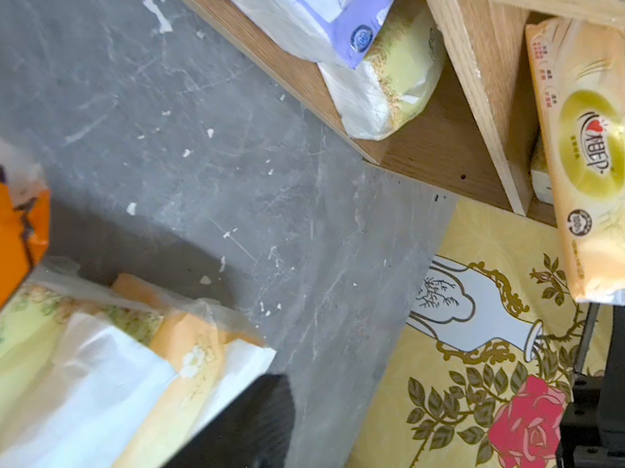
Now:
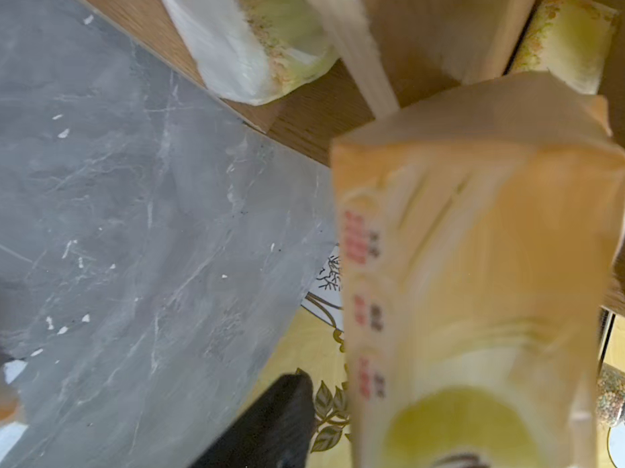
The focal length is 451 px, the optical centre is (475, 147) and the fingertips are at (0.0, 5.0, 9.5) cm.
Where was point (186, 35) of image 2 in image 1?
[337, 98]
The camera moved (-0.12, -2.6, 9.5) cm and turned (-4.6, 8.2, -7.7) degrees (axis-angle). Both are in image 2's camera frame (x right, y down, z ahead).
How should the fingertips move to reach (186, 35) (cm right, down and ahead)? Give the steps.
Match in image 1: (337, 98)
Lens distortion: small
Corrected for the turn = (337, 98) rotated by (4.6, -8.2, 7.7) degrees = (271, 33)
Parallax in x = 271 − 186 = 85 px
Pixels from centre = 271 − 475 = -204 px
Depth = (focal length × move right − pixels from centre × move ahead) ÷ parallax = (451 × (-0.12) − (-204) × 9.5) ÷ 85 = (-54.12 − (-1938)) ÷ 85 = 1883.88 ÷ 85 = 22.2 cm
Right of the camera ≈ -14.2 cm
Down from the camera ≈ -5.2 cm
Offset = (right, down, depth) − fingertips = (-14.2, -5.2, 22.2) − (0.0, 5.0, 9.5) = (-14.2, -10.2, 12.7) cm
Between the fingers? no
